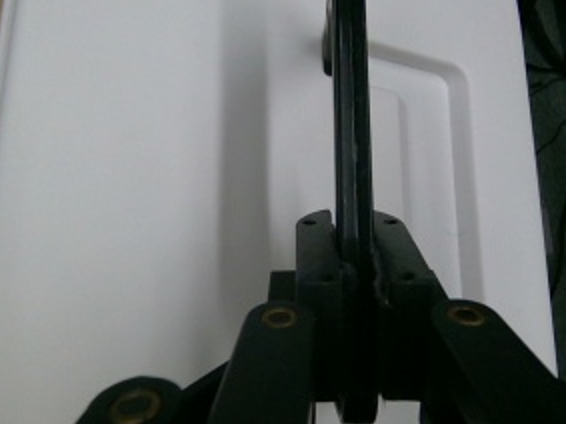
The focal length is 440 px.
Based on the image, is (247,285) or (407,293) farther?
(247,285)

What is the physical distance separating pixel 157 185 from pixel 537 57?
153.0 centimetres

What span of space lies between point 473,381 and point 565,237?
1463 millimetres

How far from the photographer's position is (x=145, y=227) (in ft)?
0.636

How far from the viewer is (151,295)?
189 millimetres

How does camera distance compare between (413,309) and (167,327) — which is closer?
(413,309)

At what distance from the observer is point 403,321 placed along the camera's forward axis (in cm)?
7.6

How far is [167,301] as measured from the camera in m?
0.190

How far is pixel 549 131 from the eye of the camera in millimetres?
1311

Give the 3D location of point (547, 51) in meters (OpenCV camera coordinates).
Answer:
(0.861, -0.526, 1.364)

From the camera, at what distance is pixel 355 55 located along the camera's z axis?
9.3 centimetres

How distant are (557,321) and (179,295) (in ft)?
4.431

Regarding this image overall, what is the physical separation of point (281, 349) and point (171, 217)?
0.143m

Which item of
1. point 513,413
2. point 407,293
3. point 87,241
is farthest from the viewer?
point 87,241

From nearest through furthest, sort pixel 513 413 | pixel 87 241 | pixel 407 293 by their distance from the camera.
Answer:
pixel 513 413, pixel 407 293, pixel 87 241

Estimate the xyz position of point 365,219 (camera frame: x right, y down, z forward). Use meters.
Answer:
(0.017, 0.001, 0.088)

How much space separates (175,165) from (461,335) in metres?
0.163

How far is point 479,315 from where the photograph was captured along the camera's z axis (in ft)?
0.232

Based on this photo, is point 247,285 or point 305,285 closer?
point 305,285

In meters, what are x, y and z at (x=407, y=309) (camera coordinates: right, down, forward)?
(0.022, 0.017, 0.076)

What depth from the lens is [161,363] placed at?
0.183 m

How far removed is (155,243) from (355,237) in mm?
127

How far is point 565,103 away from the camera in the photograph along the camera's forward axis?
4.439 feet
